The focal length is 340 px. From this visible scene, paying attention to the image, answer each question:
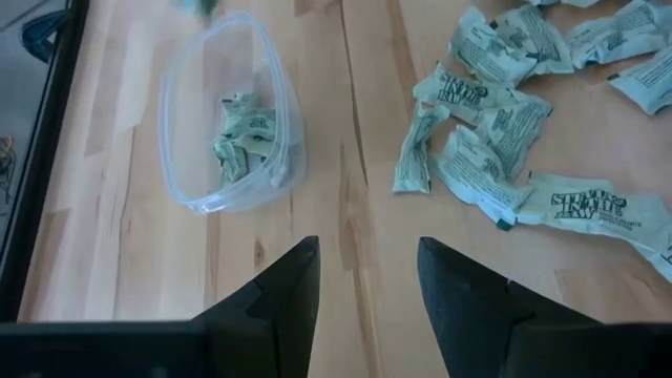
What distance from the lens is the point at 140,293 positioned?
261 millimetres

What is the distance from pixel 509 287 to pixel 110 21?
1.708ft

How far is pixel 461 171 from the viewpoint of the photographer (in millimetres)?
185

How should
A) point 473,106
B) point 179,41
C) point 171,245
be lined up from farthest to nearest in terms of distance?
point 179,41 → point 171,245 → point 473,106

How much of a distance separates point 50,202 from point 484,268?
1.389 feet

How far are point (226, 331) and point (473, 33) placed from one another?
0.222 metres

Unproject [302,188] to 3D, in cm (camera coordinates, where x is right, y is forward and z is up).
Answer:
(-2.5, 23.3, 0.4)

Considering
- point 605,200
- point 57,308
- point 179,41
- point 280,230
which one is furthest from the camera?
point 179,41

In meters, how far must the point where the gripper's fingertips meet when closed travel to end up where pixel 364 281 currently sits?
0.093

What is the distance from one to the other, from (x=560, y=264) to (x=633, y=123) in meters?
0.080

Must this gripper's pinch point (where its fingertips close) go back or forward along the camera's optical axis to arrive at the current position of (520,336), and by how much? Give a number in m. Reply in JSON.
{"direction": "back", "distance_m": 0.054}

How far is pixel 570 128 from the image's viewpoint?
17.8 centimetres

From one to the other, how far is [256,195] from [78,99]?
1.039 feet

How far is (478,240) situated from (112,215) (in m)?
0.302

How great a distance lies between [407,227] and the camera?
196 mm

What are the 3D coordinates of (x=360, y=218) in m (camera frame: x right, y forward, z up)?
(0.013, 0.210, -0.015)

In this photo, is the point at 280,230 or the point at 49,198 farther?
the point at 49,198

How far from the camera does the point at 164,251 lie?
26.5 centimetres

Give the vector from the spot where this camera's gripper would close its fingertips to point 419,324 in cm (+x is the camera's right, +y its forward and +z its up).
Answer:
(3.2, 6.9, -5.0)

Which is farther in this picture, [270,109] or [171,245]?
[171,245]

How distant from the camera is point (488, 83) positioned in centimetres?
19.6

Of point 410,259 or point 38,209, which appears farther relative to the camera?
point 38,209

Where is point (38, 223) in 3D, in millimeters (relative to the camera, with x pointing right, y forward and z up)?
(-307, 344, -30)

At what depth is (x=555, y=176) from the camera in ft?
0.566

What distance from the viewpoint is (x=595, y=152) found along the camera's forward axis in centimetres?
17.0

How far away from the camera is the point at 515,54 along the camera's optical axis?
0.189 metres

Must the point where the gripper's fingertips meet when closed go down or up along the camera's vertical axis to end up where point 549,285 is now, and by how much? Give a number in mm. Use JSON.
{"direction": "down", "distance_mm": 25}
